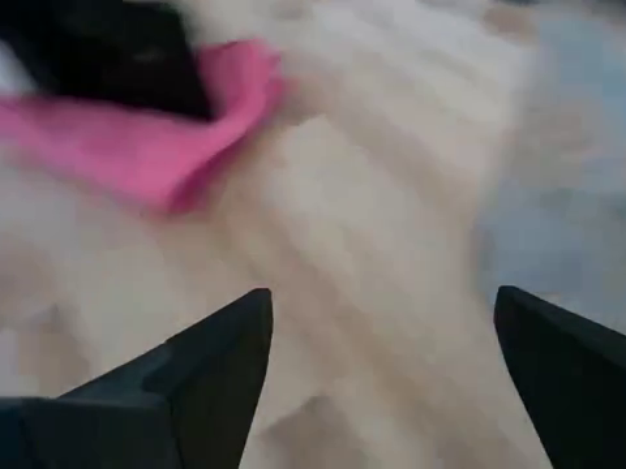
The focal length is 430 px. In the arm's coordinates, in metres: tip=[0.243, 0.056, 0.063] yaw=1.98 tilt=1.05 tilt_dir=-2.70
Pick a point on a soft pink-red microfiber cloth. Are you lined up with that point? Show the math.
Soft pink-red microfiber cloth: at (145, 154)
Spot straight below the gripper: (385, 408)
Offset right in the picture: about -0.133 m
Offset up in the picture: about 0.136 m
Picture right, in the arm's axes = (cos(yaw), sin(yaw)) = (cos(1.98), sin(1.98)) = (-0.398, 0.917)
Picture up, in the arm's axes = (-sin(yaw), cos(yaw)) = (-0.917, -0.398)
Move = offset right * picture right + offset up * picture up = -0.133 * (-0.398, 0.917) + 0.136 * (-0.917, -0.398) = (-0.072, -0.176) m
Target = tip + move = (0.243, 0.056) + (-0.072, -0.176) = (0.171, -0.120) m
Distance to move = sqrt((-0.072)^2 + (-0.176)^2) = 0.190 m
Lined up (within 0.02 m)? 0.190 >= 0.02, so no
